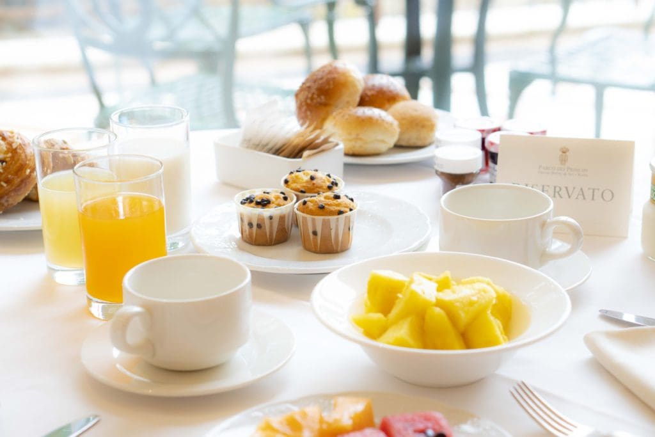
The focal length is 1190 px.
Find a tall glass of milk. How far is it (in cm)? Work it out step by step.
Pixel: (166, 148)
Edge pixels: (142, 107), (187, 243)
Apparent size = sqrt((187 - 142)^2 + (243 - 107)^2) = 143 px
Real size: about 12.4 cm
Depth = focal length * real size / apparent size = 1190 * 12.4 / 143 = 103.2 cm
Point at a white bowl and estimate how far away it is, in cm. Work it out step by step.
Pixel: (444, 364)
Edge pixels: (315, 313), (568, 313)
Apparent size = 568 - 315 = 253 px
Real size: about 17.3 cm
Depth = focal length * real size / apparent size = 1190 * 17.3 / 253 = 81.4 cm
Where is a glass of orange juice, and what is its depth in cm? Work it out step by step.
Pixel: (118, 222)
Edge pixels: (104, 320), (128, 155)
Apparent size = sqrt((128 - 104)^2 + (320 - 155)^2) = 167 px
Real size: about 12.6 cm
Depth = focal length * real size / apparent size = 1190 * 12.6 / 167 = 89.8 cm
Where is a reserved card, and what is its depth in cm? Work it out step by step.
Pixel: (574, 176)
Edge pixels: (501, 145), (631, 201)
Apparent size = sqrt((631 - 501)^2 + (201 - 145)^2) = 142 px
Real size: about 12.4 cm
Depth = focal length * real size / apparent size = 1190 * 12.4 / 142 = 103.9 cm
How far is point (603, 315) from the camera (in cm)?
89.6
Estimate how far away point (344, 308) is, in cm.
82.3
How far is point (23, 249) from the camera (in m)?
1.028
